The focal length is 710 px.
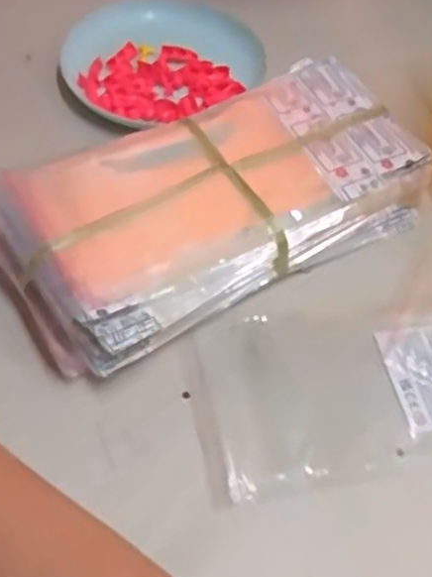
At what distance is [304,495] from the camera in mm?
344

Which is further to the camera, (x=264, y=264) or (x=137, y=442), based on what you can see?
(x=264, y=264)

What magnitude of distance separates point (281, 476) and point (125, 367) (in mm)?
98

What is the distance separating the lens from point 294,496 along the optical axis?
0.344 metres

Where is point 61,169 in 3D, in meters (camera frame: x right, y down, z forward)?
(-0.090, -0.070, 0.409)

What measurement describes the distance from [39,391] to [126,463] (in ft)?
0.206

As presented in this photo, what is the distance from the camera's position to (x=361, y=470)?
1.163 ft

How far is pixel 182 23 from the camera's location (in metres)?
0.527

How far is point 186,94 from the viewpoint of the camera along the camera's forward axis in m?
0.497

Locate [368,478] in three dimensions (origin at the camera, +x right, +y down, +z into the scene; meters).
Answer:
(0.074, 0.092, 0.353)

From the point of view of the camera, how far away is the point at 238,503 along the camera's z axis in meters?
0.340

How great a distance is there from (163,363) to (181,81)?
8.80 inches

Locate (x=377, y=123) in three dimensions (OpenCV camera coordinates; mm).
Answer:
(103, -106, 445)

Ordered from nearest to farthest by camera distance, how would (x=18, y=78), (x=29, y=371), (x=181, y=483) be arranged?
(x=181, y=483) < (x=29, y=371) < (x=18, y=78)

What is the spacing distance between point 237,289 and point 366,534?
13.9 centimetres

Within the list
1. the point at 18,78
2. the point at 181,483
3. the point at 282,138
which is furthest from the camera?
the point at 18,78

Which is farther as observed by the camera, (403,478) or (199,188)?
(199,188)

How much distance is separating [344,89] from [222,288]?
6.78 inches

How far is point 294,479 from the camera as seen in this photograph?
0.349 meters

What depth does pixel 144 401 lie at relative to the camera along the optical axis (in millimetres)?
371

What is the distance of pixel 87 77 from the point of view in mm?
494

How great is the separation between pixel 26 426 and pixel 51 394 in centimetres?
2.0
